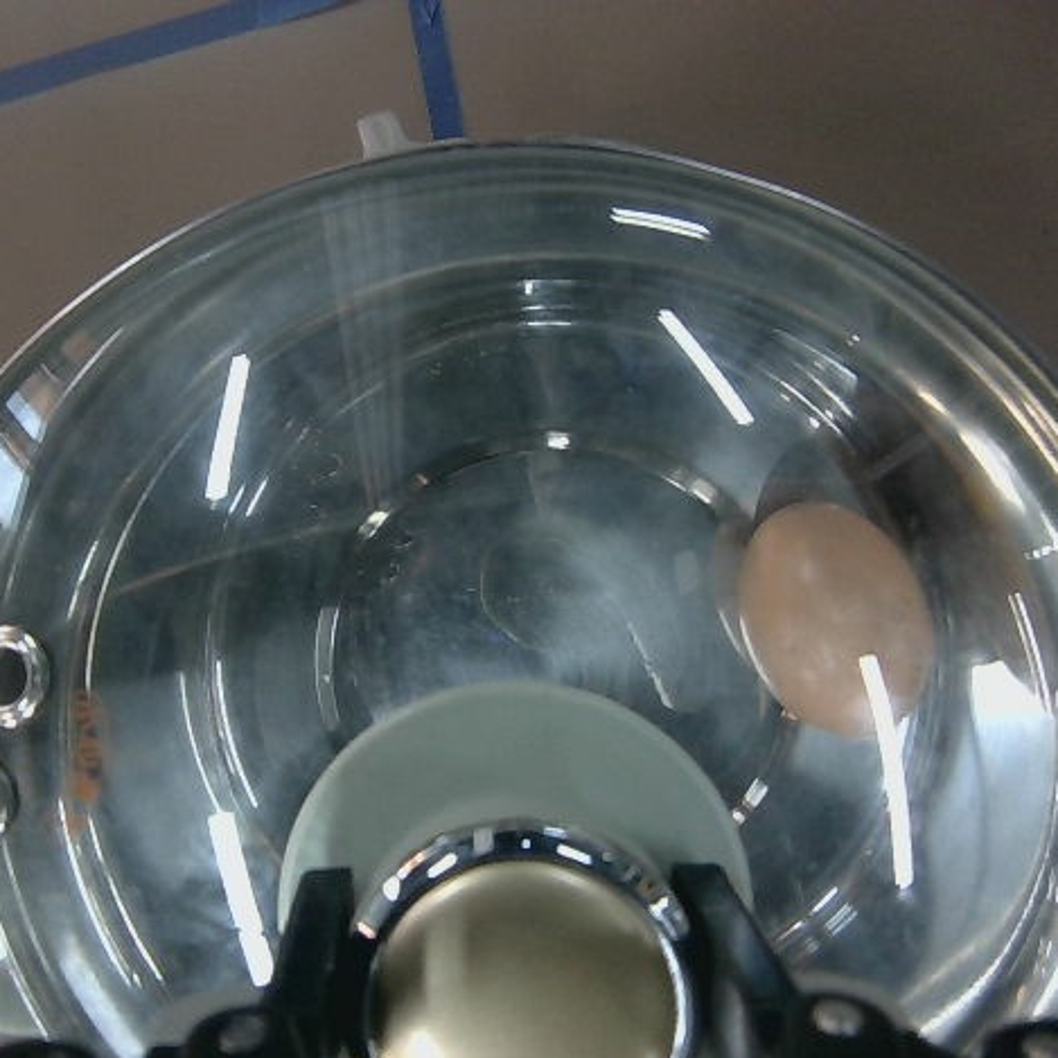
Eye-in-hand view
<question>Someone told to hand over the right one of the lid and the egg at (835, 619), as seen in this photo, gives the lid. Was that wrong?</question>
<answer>Yes</answer>
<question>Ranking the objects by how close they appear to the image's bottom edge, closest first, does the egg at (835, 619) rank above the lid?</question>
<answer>Yes</answer>
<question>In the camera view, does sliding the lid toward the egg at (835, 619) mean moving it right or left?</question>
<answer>Right</answer>
